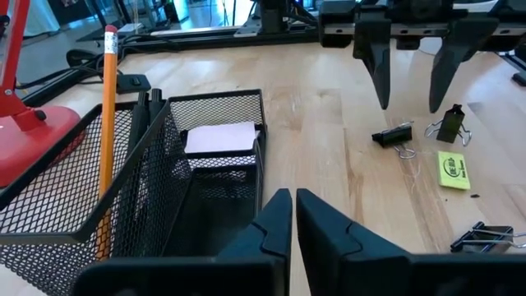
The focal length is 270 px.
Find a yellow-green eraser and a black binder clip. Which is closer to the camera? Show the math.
Yellow-green eraser: pixel (454, 178), depth ≈ 21.8 cm
Black binder clip: pixel (449, 123), depth ≈ 24.8 cm
Compare the depths: 21.8 < 24.8
Closer to the camera: yellow-green eraser
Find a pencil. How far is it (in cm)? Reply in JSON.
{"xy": [110, 35], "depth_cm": 16.6}
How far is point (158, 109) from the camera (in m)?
0.177
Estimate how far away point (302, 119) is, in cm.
32.0
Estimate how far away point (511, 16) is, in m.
0.218
